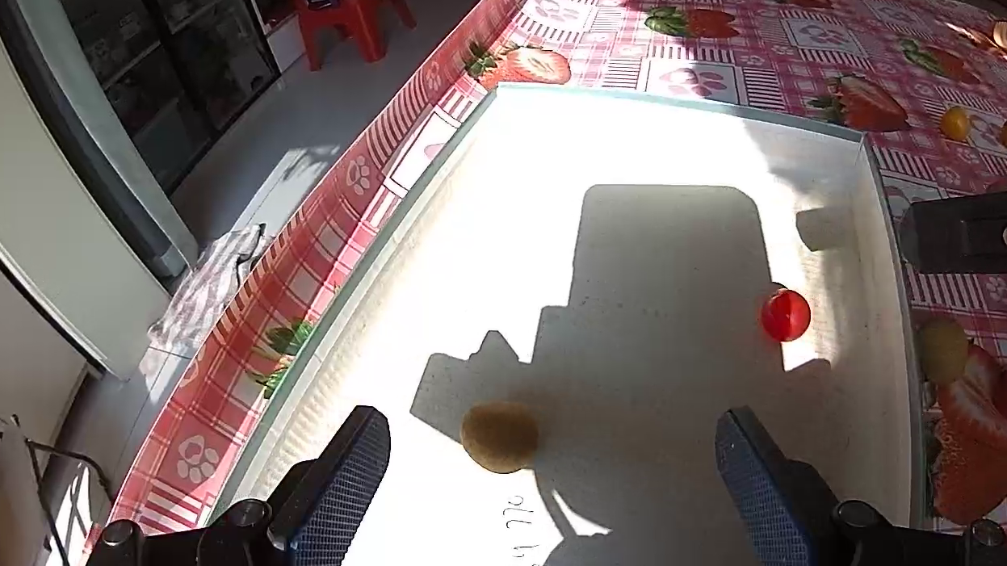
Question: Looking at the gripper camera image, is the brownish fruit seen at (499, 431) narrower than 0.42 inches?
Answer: No.

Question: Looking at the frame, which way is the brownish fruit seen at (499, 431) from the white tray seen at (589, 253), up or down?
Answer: Down.

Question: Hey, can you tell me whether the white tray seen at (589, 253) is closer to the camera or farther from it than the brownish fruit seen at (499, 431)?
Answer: Farther.

